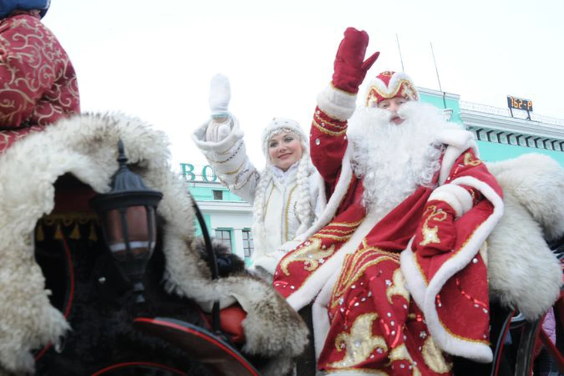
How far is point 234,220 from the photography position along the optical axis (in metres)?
25.6

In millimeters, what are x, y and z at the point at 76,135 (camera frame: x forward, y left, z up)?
(1837, 549, 140)

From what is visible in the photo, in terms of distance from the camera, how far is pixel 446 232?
3135 millimetres

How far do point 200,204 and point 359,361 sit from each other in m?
21.9

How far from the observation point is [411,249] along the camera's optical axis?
10.8 ft

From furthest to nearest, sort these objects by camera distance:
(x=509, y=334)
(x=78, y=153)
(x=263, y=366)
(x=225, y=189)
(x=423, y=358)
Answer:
(x=225, y=189) → (x=509, y=334) → (x=423, y=358) → (x=263, y=366) → (x=78, y=153)

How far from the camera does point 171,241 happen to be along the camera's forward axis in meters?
2.01

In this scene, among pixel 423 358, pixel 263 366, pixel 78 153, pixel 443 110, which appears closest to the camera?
pixel 78 153

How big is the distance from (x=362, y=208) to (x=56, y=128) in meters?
2.16

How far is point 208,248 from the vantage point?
2121 millimetres

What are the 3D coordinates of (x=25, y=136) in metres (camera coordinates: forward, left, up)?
(1.99, 0.74, 0.15)

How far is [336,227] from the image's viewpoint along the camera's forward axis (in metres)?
3.70

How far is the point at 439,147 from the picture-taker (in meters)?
3.76

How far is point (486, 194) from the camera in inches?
129

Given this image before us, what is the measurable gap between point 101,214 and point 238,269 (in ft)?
2.40

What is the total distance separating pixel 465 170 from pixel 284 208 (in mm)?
1450

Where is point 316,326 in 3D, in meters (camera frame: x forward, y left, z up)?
(3.29, -0.17, -0.66)

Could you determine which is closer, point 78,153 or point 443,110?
point 78,153

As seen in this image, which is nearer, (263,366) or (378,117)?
(263,366)

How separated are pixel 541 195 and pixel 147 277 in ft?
6.93

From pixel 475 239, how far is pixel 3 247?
2.08 m

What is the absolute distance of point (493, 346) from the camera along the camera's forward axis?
3141mm

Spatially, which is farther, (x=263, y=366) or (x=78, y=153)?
(x=263, y=366)
